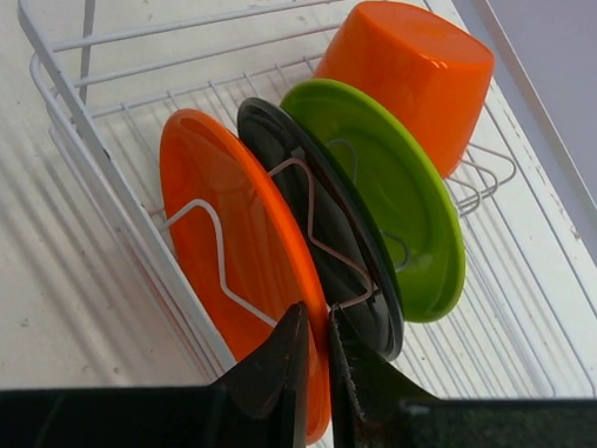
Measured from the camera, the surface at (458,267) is 21.6 cm away.
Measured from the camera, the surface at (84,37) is 28.6 cm away.
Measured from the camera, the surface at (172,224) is 23.7 cm away.
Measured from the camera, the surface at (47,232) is 24.7 cm away.
